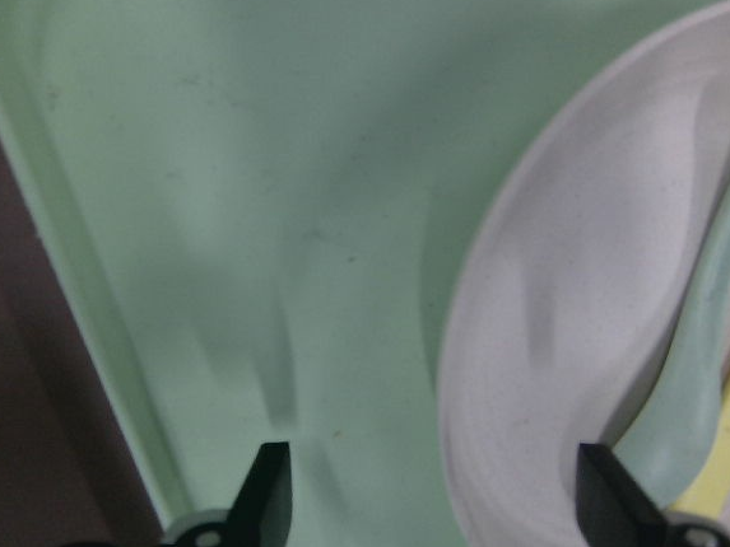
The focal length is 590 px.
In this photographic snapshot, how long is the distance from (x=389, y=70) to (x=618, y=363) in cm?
12.9

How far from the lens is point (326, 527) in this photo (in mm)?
202

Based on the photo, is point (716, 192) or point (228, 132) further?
point (716, 192)

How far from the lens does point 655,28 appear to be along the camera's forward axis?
0.581 ft

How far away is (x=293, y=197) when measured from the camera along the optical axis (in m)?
0.171

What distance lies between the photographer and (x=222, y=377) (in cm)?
17.9

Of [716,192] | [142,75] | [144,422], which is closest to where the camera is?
[142,75]

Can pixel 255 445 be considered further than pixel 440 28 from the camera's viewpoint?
Yes

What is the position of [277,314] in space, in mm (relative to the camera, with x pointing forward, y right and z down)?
(178, -26, 12)

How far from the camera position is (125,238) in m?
0.163

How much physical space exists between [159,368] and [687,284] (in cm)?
17.8

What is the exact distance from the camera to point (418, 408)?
197mm

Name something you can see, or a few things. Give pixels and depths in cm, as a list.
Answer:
- tray [219, 225]: 16.8 cm

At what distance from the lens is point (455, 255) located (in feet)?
0.608

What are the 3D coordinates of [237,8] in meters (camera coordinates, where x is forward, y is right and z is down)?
(0.156, -0.033, -0.069)

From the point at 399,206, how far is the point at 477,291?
38 mm

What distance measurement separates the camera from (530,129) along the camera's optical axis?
180mm

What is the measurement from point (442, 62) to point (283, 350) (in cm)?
9.7
